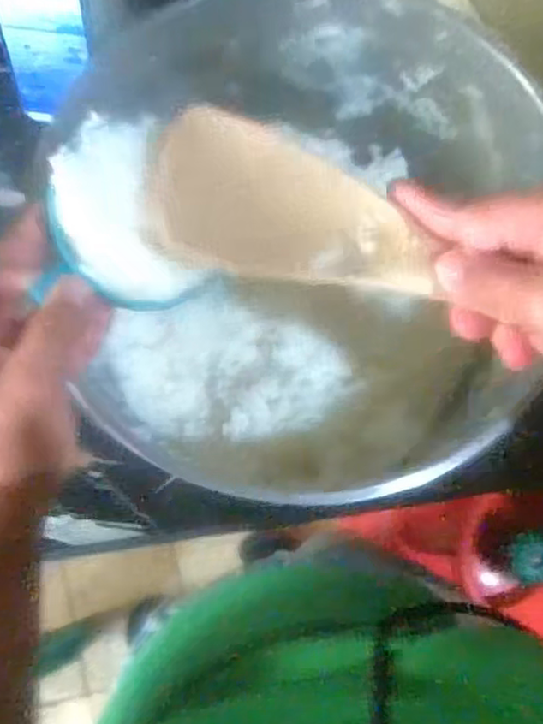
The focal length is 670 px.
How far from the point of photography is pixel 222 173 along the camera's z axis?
28.2cm

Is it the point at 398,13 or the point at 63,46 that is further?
the point at 63,46

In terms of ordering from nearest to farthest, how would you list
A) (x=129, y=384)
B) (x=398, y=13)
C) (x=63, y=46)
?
(x=398, y=13) → (x=129, y=384) → (x=63, y=46)

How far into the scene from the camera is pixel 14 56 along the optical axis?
558mm

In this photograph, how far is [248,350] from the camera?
1.631ft

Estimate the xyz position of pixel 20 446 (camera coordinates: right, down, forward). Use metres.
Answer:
(-0.107, 0.036, 0.276)

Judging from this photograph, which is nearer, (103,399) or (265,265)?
(265,265)

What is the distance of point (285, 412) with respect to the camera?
46.5 centimetres

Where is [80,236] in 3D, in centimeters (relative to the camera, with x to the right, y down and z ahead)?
(-8.3, -5.4, 29.3)

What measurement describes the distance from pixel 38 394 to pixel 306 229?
5.23 inches

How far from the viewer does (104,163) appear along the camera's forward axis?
0.994 ft

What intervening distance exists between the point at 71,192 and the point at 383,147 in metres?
0.30

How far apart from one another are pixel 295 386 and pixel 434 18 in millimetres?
238

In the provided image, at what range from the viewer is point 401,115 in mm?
498

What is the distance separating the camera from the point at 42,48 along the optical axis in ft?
1.81

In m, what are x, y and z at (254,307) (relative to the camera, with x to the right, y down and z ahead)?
(-0.013, -0.040, 0.511)

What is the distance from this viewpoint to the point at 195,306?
51.3cm

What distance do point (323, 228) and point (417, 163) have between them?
26.2 cm

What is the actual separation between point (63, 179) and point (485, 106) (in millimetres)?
276

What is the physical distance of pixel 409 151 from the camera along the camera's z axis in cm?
51.7

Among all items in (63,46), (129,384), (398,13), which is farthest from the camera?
(63,46)

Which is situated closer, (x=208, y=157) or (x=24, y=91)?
(x=208, y=157)

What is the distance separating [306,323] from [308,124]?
156mm
